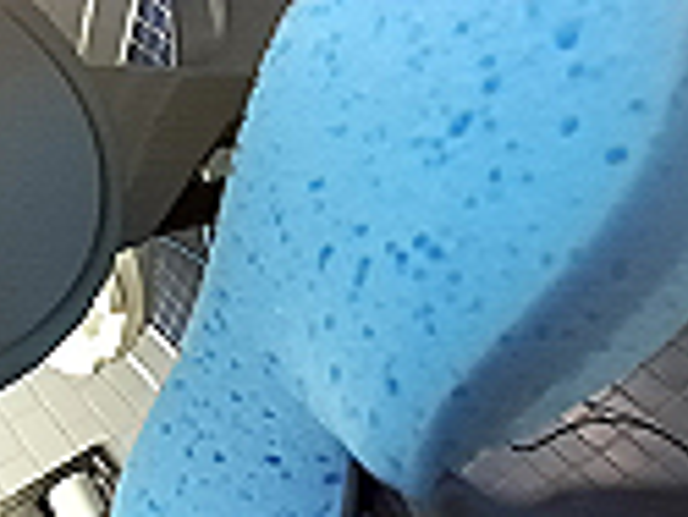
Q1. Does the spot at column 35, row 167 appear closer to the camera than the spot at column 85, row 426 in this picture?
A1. yes

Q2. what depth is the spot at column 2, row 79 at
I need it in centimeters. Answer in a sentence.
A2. Along the camera's viewing axis, the spot at column 2, row 79 is 12.3 cm out.

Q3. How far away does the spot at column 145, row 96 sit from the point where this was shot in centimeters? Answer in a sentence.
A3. The spot at column 145, row 96 appears at a camera distance of 20.6 cm.

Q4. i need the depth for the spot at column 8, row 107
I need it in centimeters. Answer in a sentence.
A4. From where the picture was taken, the spot at column 8, row 107 is about 12.5 cm away.

